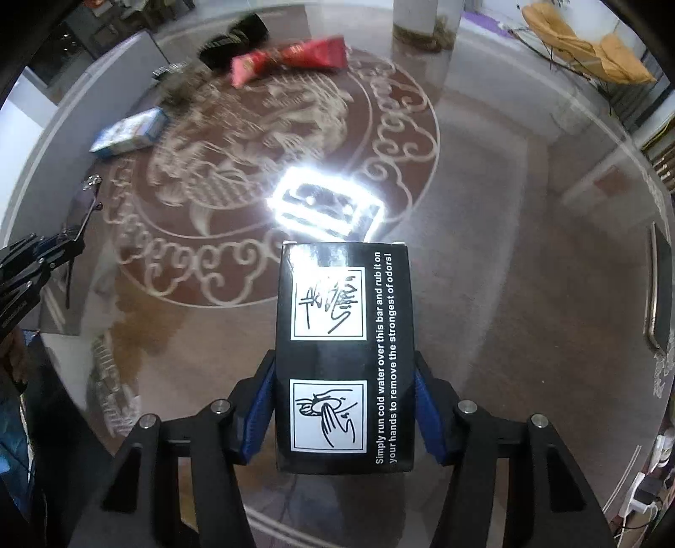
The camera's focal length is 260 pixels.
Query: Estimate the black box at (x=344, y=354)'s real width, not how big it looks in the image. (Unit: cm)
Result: approx. 5.5 centimetres
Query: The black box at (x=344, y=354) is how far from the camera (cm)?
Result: approx. 9.8 centimetres
